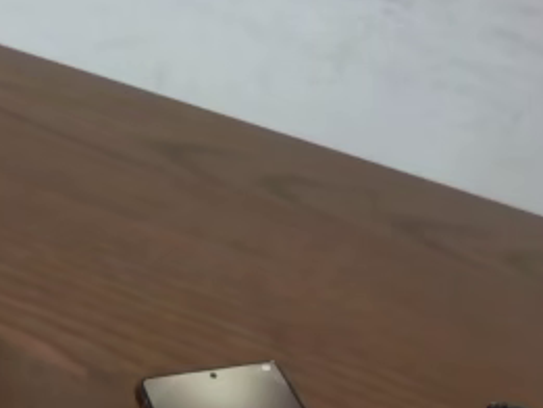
distance camera to the point at column 390, row 46	594 millimetres
distance camera to the point at column 371, row 282	470 millimetres
distance camera to the point at column 86, row 7	567 millimetres
distance camera to the point at column 425, row 361	416 millimetres
distance camera to the point at column 404, row 271	496 millimetres
